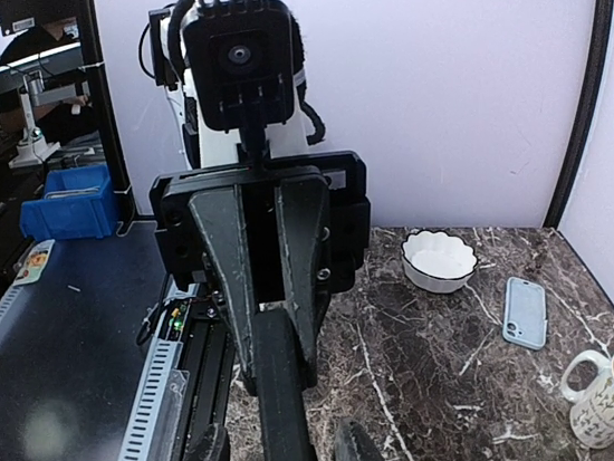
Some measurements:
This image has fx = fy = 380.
Looking at this photo, what's the depth of the surface at (352, 392)? Reply in plain English. -> Looks like 47.2 cm.
Of the surface at (194, 63) and the surface at (457, 403), which sits deeper in the scene? Reply in plain English. -> The surface at (457, 403) is deeper.
Let me know whether the surface at (126, 57) is farther from the camera than 30 cm. Write 1 for yes and 0 for no. -> 1
what is distance of the surface at (138, 163) to the camera
Reply in plain English. -> Depth: 74.7 cm.
Who is nearer to the camera, the surface at (79, 35) or the surface at (202, 82)? Reply in plain English. -> The surface at (202, 82), it seems.
How far does the surface at (457, 403) sit from the surface at (79, 35)? Reply in plain English. -> About 87.2 cm, straight-line.
How far does the surface at (138, 163) sit from the surface at (202, 82)? Reply in plain English. -> Approximately 70.5 cm.
